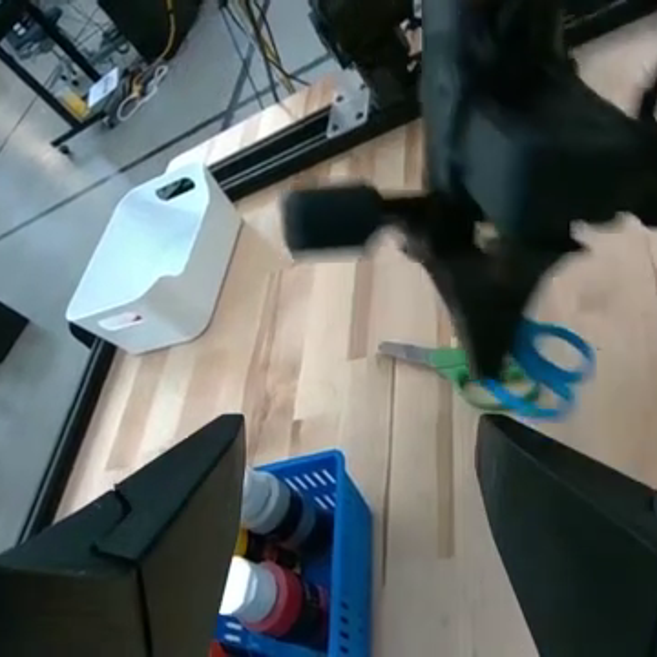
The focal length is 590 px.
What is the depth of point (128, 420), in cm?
59.2
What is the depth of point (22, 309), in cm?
341.5
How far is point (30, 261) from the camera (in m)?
3.764
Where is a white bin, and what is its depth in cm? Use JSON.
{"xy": [145, 298], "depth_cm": 55.4}
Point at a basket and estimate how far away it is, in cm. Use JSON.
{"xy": [314, 475], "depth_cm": 36.1}
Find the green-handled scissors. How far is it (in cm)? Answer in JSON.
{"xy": [444, 358], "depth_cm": 40.7}
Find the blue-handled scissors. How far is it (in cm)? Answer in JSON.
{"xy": [546, 373], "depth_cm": 29.8}
